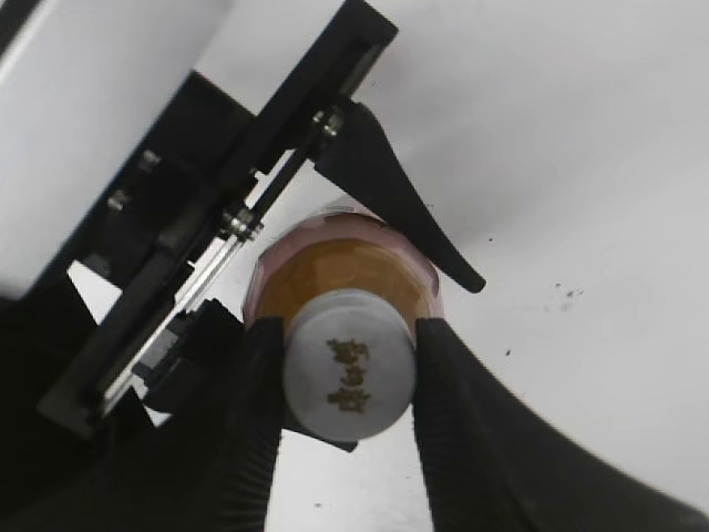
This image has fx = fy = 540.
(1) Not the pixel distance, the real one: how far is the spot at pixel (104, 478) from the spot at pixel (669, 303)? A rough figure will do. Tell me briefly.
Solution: approx 13 inches
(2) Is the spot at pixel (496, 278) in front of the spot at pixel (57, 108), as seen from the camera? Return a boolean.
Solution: False
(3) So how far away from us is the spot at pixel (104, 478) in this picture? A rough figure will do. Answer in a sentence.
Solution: It's roughly 3 inches from the lens.
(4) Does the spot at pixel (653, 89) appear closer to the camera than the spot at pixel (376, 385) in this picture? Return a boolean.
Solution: False
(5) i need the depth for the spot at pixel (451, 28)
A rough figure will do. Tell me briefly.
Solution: Somewhere near 12 inches.
